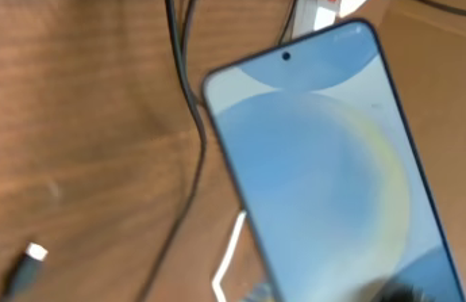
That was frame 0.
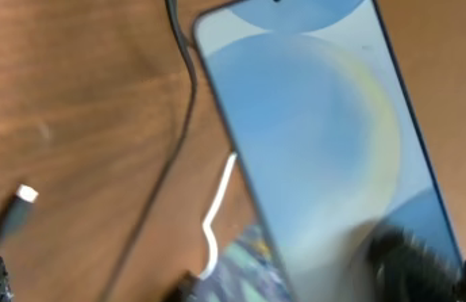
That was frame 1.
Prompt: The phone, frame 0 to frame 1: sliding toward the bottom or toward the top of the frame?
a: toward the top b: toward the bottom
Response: a

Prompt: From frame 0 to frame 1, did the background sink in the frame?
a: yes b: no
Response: b

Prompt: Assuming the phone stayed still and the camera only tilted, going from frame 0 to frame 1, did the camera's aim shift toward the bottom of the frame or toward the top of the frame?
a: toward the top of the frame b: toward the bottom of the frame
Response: b

